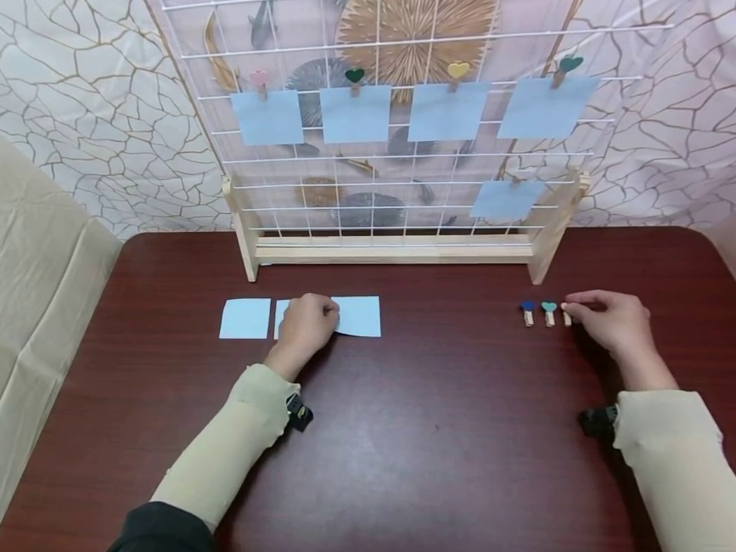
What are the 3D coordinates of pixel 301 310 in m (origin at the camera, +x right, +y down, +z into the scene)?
(-0.091, 0.052, 0.552)

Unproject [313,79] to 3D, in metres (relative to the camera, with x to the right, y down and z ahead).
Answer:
(-0.059, -0.238, 0.442)

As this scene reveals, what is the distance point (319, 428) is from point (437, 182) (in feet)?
1.36

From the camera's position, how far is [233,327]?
0.63 m

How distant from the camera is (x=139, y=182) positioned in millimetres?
593

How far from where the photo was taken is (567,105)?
46.0 centimetres

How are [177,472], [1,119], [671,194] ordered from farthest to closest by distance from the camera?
[671,194] > [1,119] > [177,472]

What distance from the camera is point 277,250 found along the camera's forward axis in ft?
2.25

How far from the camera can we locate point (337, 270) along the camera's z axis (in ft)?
2.30

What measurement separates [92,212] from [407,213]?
547mm

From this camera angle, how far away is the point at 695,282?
2.133 feet

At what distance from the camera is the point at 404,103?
475mm

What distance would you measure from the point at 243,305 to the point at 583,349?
50.1 centimetres

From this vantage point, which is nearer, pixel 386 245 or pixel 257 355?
pixel 257 355

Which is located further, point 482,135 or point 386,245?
point 386,245

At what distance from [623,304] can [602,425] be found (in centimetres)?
16.8

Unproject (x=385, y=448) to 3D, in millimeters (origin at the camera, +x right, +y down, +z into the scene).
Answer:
(21, 244, 537)

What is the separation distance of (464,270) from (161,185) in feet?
1.67

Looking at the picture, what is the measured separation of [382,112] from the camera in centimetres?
46.5

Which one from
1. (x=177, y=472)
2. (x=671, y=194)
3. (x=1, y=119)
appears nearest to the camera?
(x=177, y=472)

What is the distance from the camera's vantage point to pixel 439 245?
68.2cm

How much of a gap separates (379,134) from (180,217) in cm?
40.6

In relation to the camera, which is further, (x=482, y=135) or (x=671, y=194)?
(x=671, y=194)
